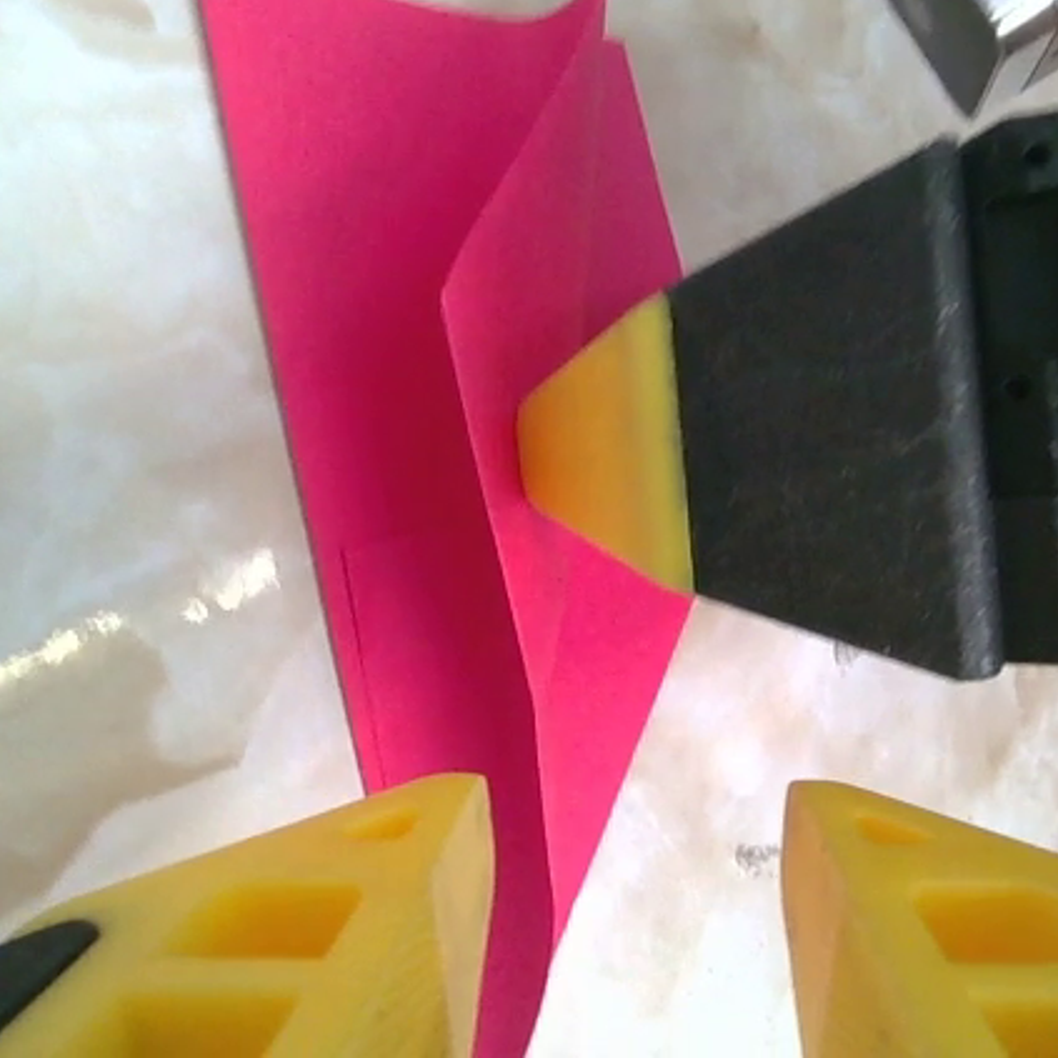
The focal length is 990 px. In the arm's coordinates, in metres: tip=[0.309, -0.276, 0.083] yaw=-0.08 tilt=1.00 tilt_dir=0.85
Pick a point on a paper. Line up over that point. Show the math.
Paper: pixel (401, 358)
Spot straight below the gripper: (317, 799)
Error right in the picture: about 0.006 m
Error up in the picture: about 0.070 m
Picture right, in the arm's axes = (cos(yaw), sin(yaw)) = (cos(-0.08), sin(-0.08)) = (0.997, -0.080)
Picture up, in the arm's axes = (-sin(yaw), cos(yaw)) = (0.080, 0.997)
Move = error right * picture right + error up * picture up = 0.006 * (0.997, -0.080) + 0.070 * (0.080, 0.997) = (0.012, 0.069) m
Goal = tip + move = (0.309, -0.276) + (0.012, 0.069) = (0.321, -0.207) m
Length of the move = sqrt(0.012^2 + 0.069^2) = 0.070 m
Already lined up (within 0.02 m)? 0.070 >= 0.02, so no
